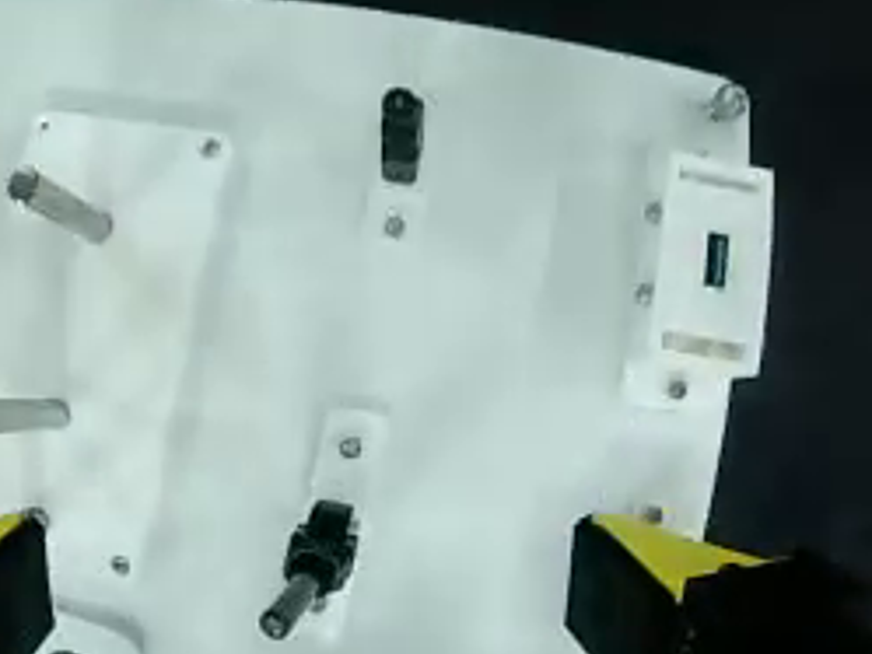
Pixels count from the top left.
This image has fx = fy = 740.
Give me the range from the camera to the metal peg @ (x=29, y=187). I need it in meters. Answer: Looks like 0.146 metres.
